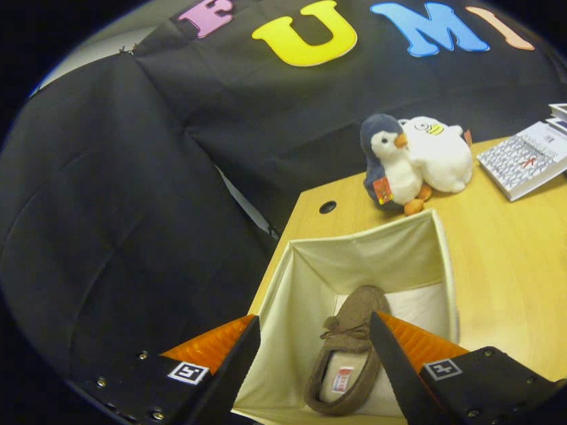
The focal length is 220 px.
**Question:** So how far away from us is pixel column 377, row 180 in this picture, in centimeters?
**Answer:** 39.4

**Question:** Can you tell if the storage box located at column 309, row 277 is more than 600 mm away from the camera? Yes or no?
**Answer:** No.

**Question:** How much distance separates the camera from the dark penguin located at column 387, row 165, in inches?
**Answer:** 15.4

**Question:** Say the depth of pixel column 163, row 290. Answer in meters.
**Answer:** 0.626

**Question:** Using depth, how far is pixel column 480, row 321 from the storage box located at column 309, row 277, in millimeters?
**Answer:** 269

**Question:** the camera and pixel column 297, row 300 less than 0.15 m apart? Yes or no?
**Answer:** No.

